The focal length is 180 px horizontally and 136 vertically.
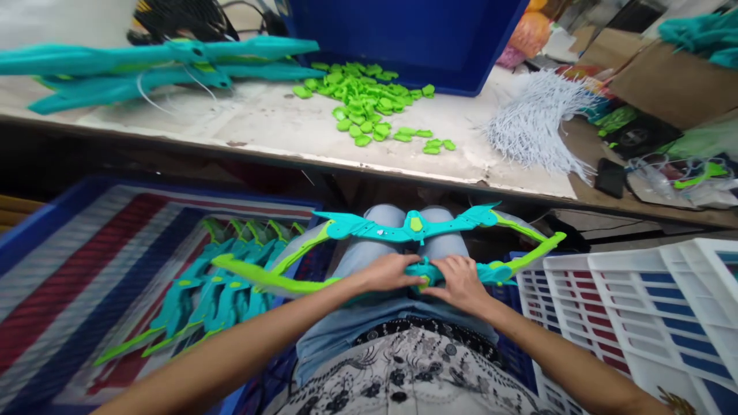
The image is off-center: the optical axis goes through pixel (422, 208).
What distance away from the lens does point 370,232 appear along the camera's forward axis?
378 mm

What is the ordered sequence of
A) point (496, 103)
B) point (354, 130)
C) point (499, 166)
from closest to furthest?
point (354, 130)
point (499, 166)
point (496, 103)

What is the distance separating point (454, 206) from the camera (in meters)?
0.801

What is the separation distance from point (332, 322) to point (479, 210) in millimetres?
412

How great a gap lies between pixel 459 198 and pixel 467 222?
0.365 meters

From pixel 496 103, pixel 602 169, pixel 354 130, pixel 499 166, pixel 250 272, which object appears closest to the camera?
pixel 250 272

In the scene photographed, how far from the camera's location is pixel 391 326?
0.301 m

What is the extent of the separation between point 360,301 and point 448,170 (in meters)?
0.384

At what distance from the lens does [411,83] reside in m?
0.504

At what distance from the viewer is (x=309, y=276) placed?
2.160ft

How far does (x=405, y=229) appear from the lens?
1.266ft

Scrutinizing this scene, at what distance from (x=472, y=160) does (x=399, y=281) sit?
14.24 inches

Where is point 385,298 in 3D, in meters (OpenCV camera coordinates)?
(-0.072, 0.230, 0.352)

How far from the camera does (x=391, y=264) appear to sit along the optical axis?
299 millimetres

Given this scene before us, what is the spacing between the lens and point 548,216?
96.3cm

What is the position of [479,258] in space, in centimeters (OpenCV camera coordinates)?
(42.8, 50.6, 137.7)

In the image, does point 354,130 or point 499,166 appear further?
point 499,166

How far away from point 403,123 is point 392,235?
344 mm

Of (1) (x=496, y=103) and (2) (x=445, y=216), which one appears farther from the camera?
(1) (x=496, y=103)

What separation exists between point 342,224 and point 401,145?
255mm

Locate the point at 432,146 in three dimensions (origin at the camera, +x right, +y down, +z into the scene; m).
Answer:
(0.022, -0.182, 0.412)

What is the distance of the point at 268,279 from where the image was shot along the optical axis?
0.293 metres

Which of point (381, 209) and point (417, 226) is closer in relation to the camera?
point (417, 226)
